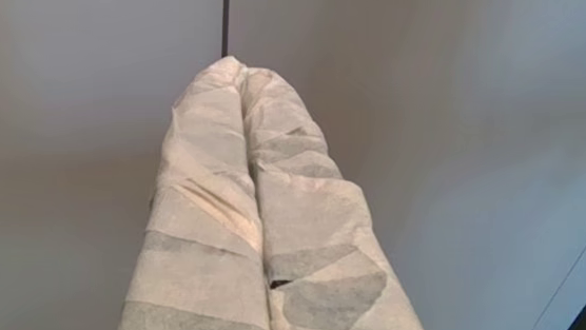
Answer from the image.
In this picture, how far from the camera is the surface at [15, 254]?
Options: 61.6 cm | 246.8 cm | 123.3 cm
61.6 cm

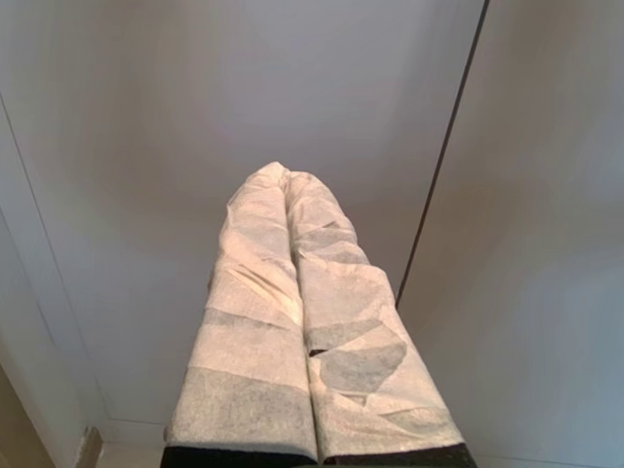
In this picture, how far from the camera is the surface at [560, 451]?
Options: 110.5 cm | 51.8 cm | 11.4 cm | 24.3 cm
110.5 cm

